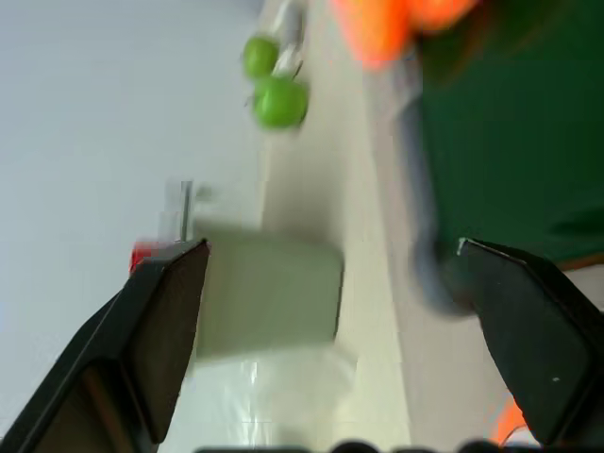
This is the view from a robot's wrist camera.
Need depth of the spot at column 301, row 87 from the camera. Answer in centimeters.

45.6 cm

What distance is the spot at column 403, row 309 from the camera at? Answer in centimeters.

25.3 cm

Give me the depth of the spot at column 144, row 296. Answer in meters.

0.067 m

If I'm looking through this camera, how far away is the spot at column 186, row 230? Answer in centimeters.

29.0 cm

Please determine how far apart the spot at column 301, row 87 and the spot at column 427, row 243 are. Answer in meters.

0.371 m

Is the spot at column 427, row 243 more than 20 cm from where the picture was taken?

no

